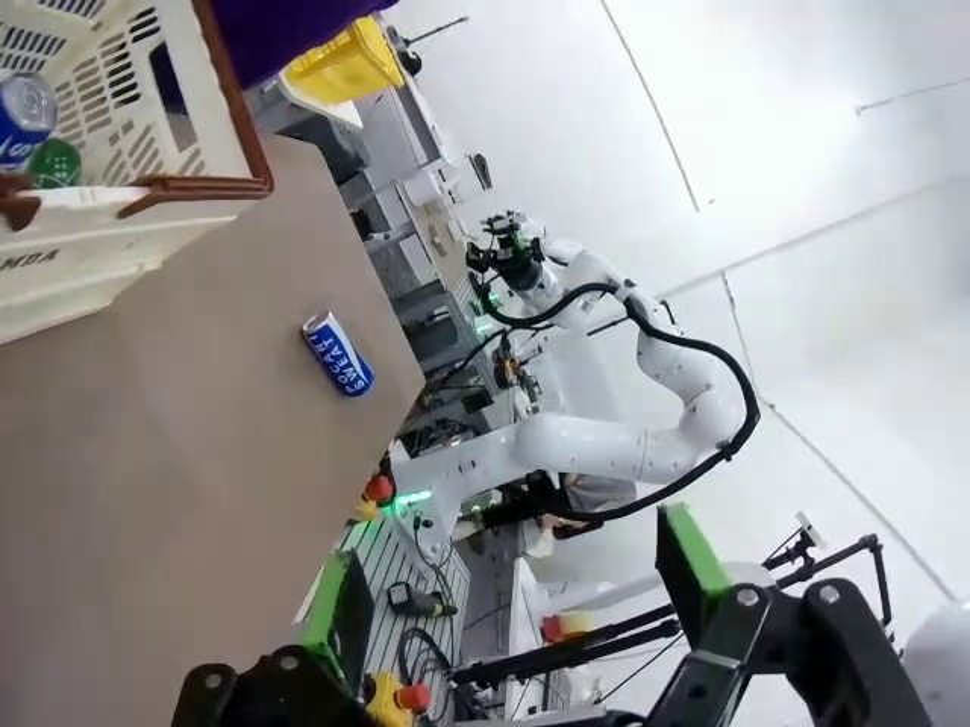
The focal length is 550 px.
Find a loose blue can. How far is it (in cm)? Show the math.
Pixel: (335, 356)
Endpoints: (321, 367), (352, 345)
Size in the image = √((352 − 321)² + (367 − 345)²) = 38 px
Actual size ≈ 5.6 cm
Distance = focal length × actual size / size in the image = 550 × 5.6 / 38 = 81.1 cm
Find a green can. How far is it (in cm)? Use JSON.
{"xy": [56, 162], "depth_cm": 31.9}
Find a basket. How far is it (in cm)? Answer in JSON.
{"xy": [122, 229], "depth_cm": 24.8}
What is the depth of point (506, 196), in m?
4.33
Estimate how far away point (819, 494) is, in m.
3.09
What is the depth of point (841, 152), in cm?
367.2
